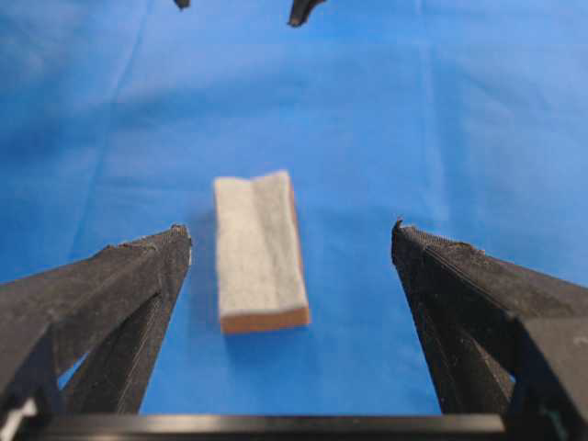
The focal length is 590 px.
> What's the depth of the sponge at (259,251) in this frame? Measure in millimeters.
Its depth is about 365 mm.
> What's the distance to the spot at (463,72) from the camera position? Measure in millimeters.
489 mm or so.
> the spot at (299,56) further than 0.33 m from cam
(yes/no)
yes
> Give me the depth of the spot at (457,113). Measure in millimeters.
The camera is 463 mm from the spot at (457,113).
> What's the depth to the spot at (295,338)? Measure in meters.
About 0.365 m.
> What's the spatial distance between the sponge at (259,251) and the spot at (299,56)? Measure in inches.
My estimate is 8.4 in.
